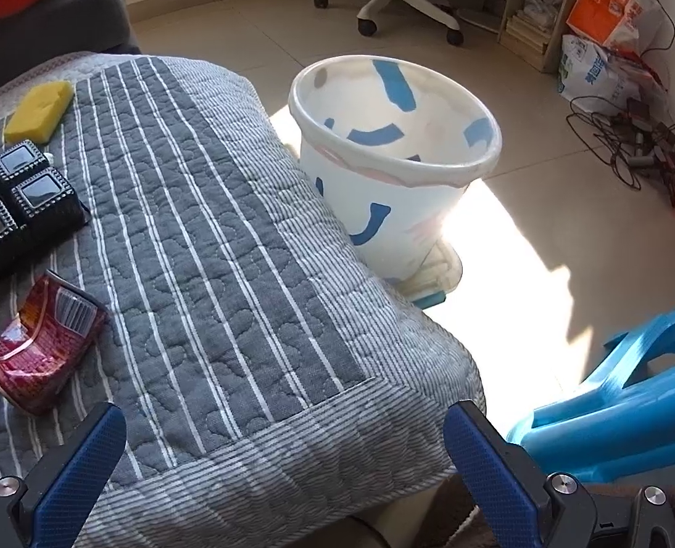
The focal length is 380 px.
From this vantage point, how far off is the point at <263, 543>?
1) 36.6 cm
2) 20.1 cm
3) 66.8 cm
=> 2) 20.1 cm
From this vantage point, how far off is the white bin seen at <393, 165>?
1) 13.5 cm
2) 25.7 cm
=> 2) 25.7 cm
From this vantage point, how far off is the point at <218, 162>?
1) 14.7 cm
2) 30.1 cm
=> 2) 30.1 cm
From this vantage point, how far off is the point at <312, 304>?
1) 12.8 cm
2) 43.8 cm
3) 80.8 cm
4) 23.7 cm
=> 4) 23.7 cm
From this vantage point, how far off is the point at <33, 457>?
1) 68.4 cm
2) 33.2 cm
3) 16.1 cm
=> 3) 16.1 cm
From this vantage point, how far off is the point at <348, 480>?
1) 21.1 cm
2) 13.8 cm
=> 1) 21.1 cm
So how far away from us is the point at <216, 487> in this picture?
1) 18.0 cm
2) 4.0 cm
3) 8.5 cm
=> 1) 18.0 cm
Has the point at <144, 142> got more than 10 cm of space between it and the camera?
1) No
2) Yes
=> 2) Yes
